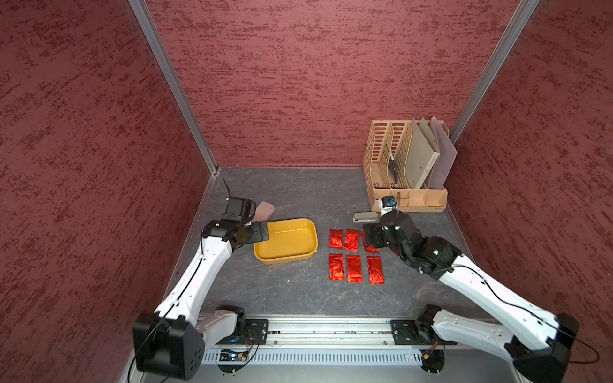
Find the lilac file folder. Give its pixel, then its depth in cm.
(440, 176), 102.8 cm
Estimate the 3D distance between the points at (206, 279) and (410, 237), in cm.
44.9
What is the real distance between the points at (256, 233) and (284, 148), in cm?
56.6
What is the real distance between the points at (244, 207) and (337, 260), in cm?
44.6
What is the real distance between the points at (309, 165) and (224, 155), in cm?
45.2
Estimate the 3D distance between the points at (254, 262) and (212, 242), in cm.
42.3
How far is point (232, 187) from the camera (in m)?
1.159
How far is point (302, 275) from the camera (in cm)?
87.8
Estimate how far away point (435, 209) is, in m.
1.037
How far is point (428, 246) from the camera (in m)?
0.515
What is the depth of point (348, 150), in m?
1.192
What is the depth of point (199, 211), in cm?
112.1
